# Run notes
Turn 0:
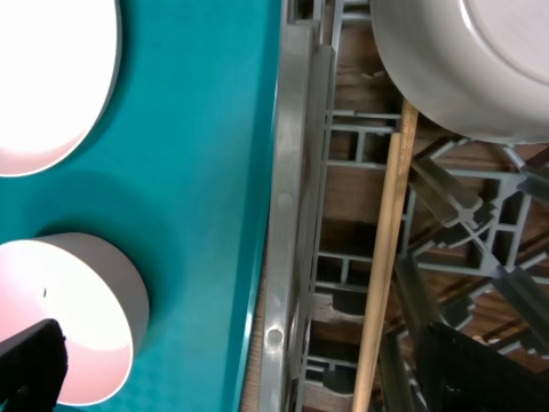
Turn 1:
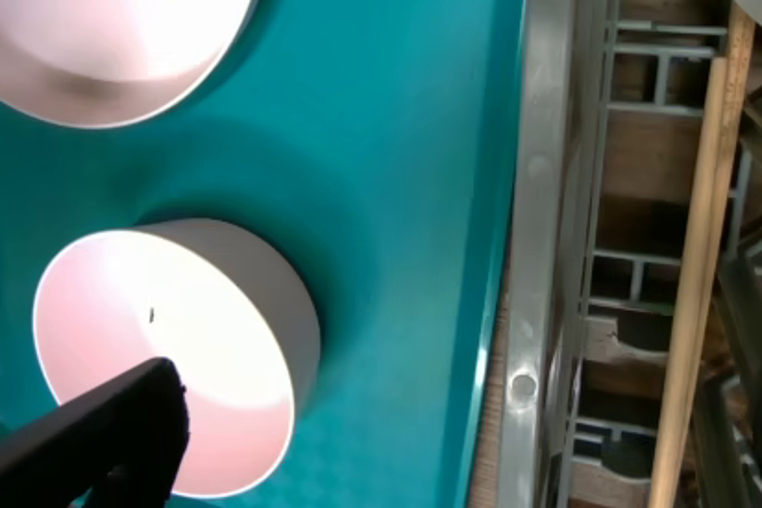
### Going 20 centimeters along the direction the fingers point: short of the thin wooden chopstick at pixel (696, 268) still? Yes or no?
No

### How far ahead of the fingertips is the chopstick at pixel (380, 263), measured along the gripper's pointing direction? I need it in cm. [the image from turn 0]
~8.4 centimeters

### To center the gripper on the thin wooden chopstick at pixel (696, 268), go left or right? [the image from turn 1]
Right

